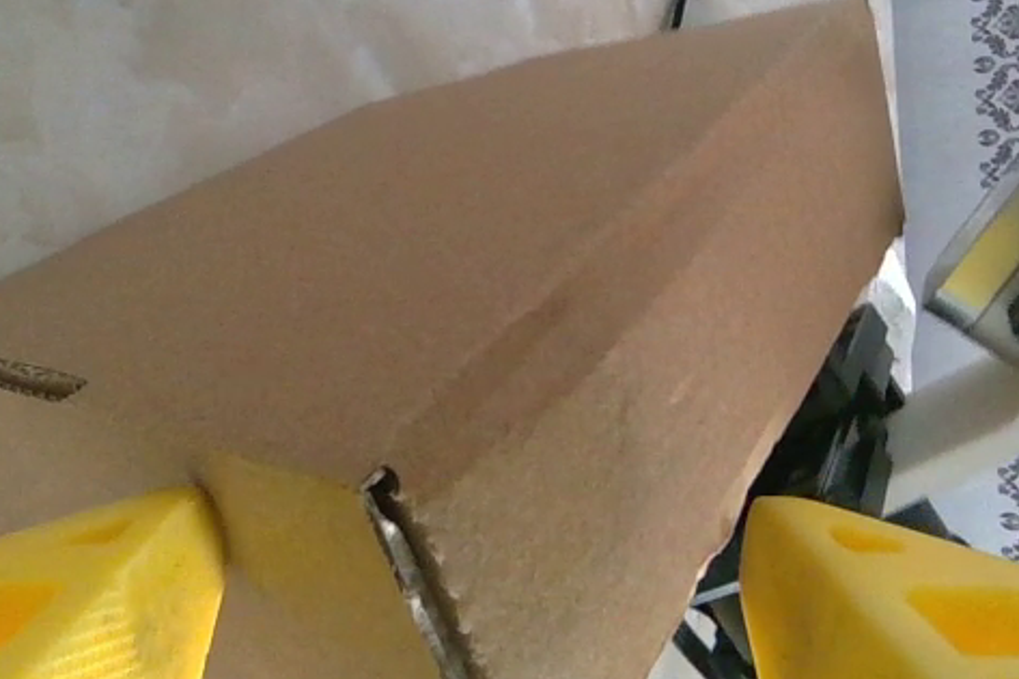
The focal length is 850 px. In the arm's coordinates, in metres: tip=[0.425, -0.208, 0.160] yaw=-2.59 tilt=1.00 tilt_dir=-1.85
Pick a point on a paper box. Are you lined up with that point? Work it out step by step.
Paper box: pixel (548, 289)
Going straight down, the gripper lands at: (1, 440)
Gap right in the picture: about 0.004 m
Gap up in the picture: about 0.027 m
Picture right, in the arm's axes = (cos(yaw), sin(yaw)) = (cos(-2.59), sin(-2.59)) = (-0.852, -0.524)
Picture up, in the arm's axes = (-sin(yaw), cos(yaw)) = (0.524, -0.852)
Move = gap right * picture right + gap up * picture up = 0.004 * (-0.852, -0.524) + 0.027 * (0.524, -0.852) = (0.011, -0.025) m
Target = tip + move = (0.425, -0.208) + (0.011, -0.025) = (0.436, -0.233) m
Length of the move = sqrt(0.011^2 + (-0.025)^2) = 0.027 m
Lined up (within 0.02 m)? 0.027 >= 0.02, so no
